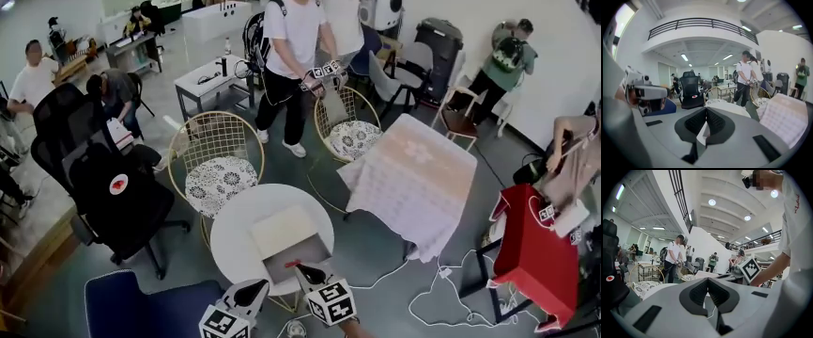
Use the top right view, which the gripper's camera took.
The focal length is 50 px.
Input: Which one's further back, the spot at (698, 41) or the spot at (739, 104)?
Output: My answer is the spot at (698, 41).
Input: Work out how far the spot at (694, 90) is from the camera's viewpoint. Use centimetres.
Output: It's roughly 138 centimetres from the lens.
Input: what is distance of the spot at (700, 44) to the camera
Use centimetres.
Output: Estimated at 215 centimetres.
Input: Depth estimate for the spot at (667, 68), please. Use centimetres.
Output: Approximately 338 centimetres.
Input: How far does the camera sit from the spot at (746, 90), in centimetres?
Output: The camera is 108 centimetres from the spot at (746, 90).
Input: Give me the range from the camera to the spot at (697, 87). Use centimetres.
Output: The spot at (697, 87) sits about 140 centimetres away.
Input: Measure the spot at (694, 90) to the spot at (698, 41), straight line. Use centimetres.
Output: Close to 219 centimetres.
